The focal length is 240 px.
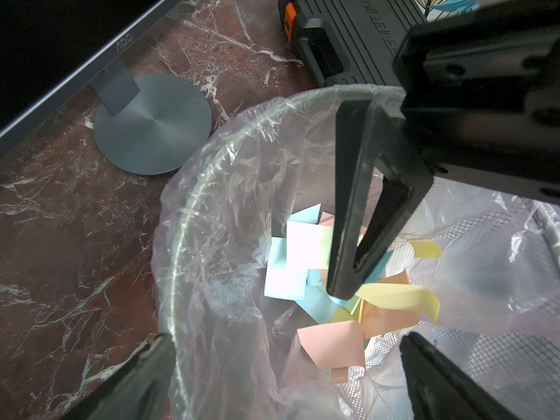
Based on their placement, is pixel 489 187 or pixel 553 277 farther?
pixel 553 277

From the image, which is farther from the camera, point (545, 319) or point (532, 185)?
point (545, 319)

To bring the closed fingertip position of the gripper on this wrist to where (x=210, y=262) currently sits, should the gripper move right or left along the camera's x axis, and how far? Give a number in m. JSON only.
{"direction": "left", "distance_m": 0.047}

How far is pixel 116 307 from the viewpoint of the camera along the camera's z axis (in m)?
0.351

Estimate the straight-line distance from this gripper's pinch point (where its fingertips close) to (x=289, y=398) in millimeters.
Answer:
108

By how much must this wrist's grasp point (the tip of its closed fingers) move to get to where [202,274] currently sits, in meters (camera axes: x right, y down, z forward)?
(-0.049, -0.014, 0.047)

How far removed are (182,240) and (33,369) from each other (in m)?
0.390

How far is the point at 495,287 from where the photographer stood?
6.40 inches

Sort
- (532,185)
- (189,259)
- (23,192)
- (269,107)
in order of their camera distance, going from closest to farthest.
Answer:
(532,185) → (189,259) → (269,107) → (23,192)

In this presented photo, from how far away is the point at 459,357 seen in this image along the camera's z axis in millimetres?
181

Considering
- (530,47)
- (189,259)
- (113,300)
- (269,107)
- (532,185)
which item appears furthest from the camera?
(113,300)

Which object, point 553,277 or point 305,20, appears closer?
point 553,277

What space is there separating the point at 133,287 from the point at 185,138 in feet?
0.797

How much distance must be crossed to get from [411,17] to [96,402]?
66.3 cm

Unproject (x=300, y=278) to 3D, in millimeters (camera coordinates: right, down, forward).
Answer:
(25, 79, 292)

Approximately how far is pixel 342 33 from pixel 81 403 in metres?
0.550

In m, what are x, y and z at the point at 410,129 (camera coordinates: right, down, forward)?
(0.060, -0.035, 0.106)

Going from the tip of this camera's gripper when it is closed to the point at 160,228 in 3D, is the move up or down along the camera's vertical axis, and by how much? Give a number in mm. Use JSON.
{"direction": "up", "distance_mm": 41}

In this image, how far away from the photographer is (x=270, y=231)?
23.5 centimetres

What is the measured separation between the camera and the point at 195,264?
129mm

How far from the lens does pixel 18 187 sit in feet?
1.275

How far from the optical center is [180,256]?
0.388 feet

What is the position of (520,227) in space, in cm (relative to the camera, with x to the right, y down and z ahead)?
(15.8, 1.1, 14.9)

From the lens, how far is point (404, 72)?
9.0 cm

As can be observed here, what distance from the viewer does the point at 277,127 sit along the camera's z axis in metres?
0.148

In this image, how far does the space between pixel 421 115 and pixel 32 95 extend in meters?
0.319

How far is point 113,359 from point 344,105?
41.9 centimetres
